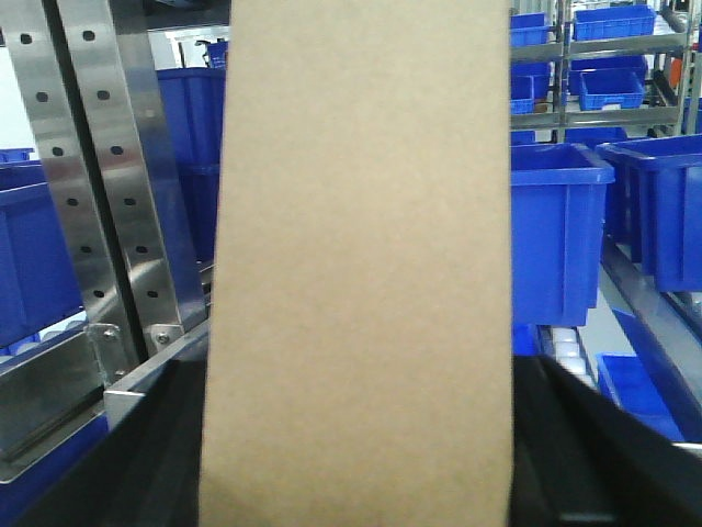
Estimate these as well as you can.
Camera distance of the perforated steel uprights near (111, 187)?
52.5 centimeters
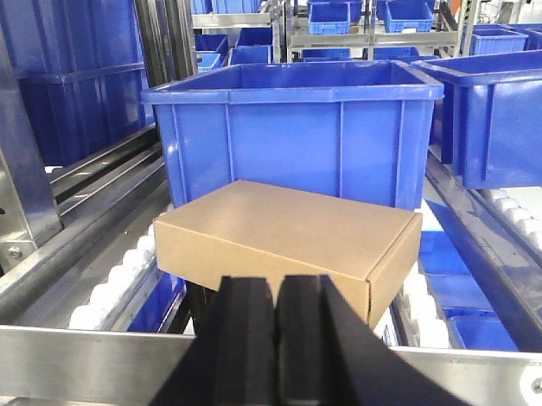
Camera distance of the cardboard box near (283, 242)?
38.3 centimeters
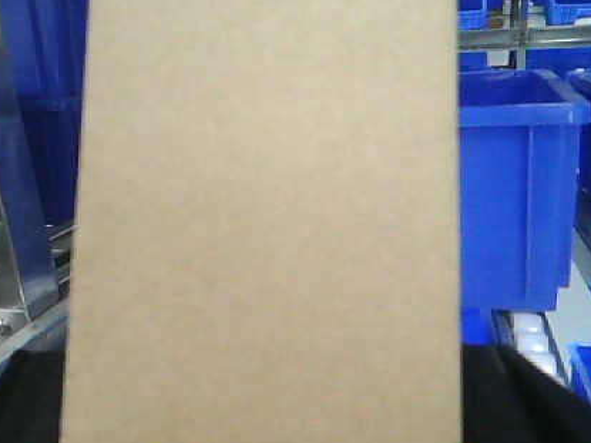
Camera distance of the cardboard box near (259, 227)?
8.6 centimeters
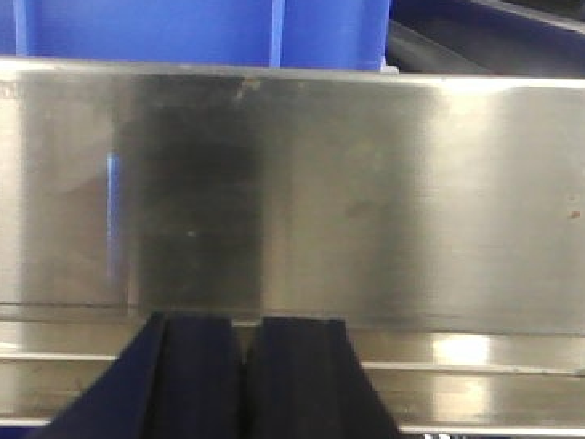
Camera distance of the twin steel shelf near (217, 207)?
18.8 centimeters
